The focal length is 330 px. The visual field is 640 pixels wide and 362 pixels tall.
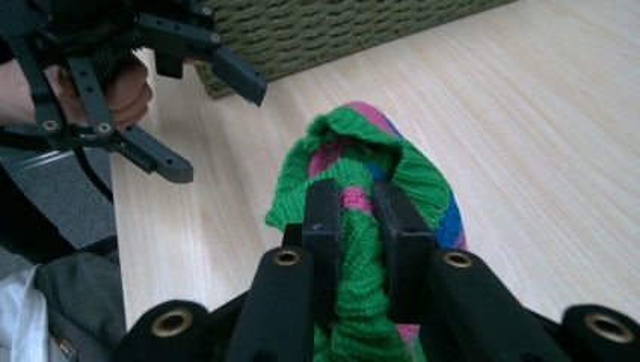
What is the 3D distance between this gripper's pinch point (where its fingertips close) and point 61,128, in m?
0.15

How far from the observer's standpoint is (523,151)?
267 mm

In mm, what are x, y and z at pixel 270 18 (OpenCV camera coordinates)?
(-43, -143, 288)

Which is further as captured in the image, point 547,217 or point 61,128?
point 547,217

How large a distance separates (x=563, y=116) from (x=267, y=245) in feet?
0.89

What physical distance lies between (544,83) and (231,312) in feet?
1.14

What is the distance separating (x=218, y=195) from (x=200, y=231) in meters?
0.03

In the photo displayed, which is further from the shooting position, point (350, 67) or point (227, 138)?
point (350, 67)

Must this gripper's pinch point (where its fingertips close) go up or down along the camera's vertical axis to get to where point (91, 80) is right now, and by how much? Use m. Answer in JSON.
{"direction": "up", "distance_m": 0.060}

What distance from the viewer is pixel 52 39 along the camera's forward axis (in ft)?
0.57

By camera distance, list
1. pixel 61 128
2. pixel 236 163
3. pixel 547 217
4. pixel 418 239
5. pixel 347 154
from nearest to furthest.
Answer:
pixel 418 239 → pixel 347 154 → pixel 61 128 → pixel 547 217 → pixel 236 163

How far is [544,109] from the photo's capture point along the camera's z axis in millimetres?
287

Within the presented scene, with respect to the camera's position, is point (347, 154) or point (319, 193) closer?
point (319, 193)

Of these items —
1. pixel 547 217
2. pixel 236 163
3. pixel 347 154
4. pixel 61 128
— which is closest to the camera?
pixel 347 154

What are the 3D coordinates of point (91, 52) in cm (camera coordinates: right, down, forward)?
(-12.9, -7.3, 18.4)

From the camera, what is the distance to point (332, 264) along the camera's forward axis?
0.07 m

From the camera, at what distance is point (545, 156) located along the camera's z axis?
26.3 cm

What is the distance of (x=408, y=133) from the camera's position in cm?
28.7

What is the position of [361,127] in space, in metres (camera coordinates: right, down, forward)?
(0.015, -0.019, 0.119)

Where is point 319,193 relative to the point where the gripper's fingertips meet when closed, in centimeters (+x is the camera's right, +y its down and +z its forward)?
(-0.9, -0.3, -2.2)

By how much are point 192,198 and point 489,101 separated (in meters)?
0.28

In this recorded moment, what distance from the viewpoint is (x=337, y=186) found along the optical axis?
0.322 feet

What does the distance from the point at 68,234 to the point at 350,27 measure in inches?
44.15

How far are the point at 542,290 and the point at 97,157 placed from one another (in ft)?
4.31

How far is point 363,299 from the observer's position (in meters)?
0.08

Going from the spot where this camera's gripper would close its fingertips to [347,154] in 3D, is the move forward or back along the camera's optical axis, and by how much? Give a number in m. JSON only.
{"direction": "forward", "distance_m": 0.022}

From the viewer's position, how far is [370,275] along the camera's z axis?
7.8 cm
